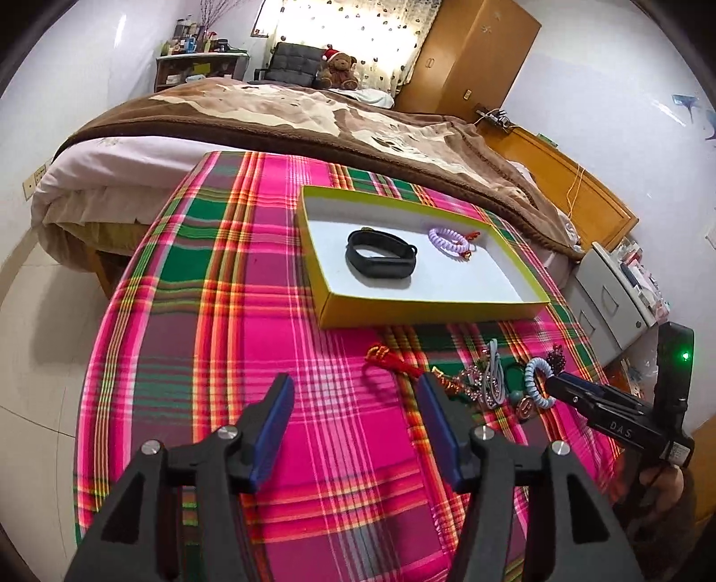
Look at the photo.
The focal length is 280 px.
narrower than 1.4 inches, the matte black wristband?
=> nope
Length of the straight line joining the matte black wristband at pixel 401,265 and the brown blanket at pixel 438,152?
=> approximately 47.1 inches
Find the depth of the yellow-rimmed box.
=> approximately 12.0 inches
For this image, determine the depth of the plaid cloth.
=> approximately 6.4 inches
